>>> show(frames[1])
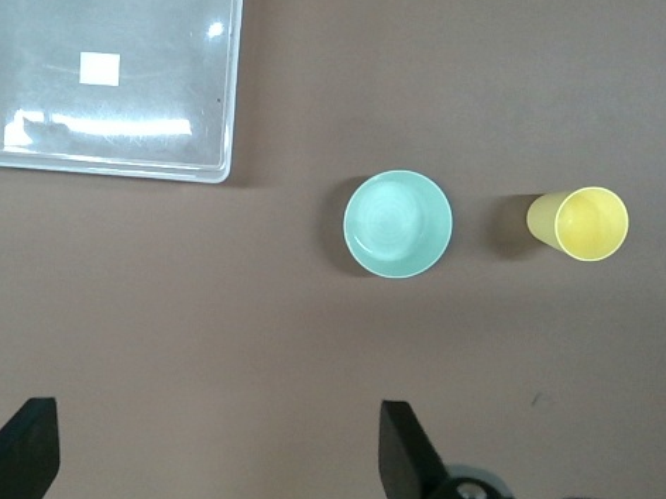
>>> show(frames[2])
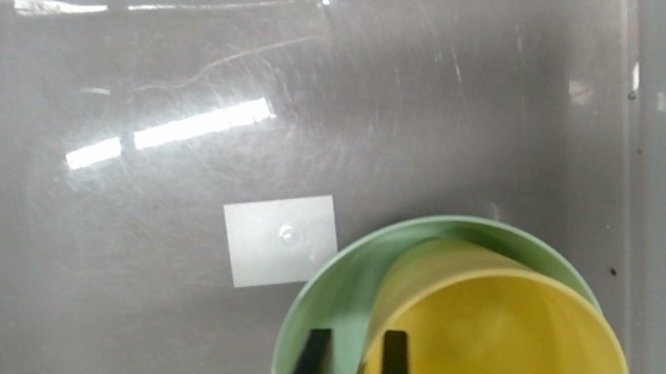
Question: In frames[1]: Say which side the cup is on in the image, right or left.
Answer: right

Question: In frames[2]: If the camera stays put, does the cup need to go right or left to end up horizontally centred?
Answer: left

